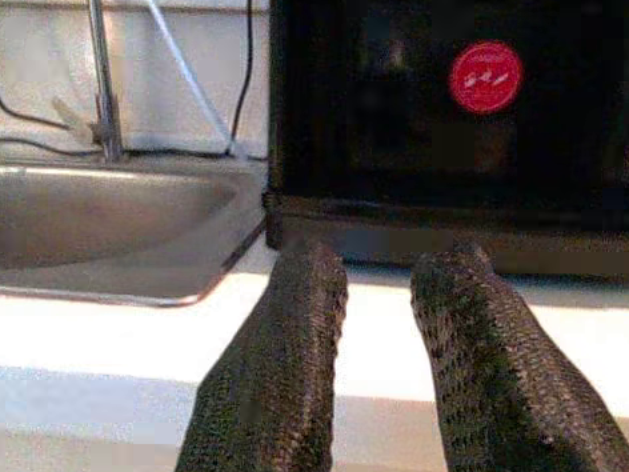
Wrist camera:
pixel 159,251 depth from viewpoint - 39.0 centimetres
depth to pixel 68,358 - 25.8 centimetres
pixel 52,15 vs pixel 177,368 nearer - pixel 177,368
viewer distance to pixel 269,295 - 8.1 centimetres
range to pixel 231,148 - 72.5 centimetres
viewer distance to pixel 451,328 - 8.2 centimetres
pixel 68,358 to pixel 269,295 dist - 21.4 centimetres
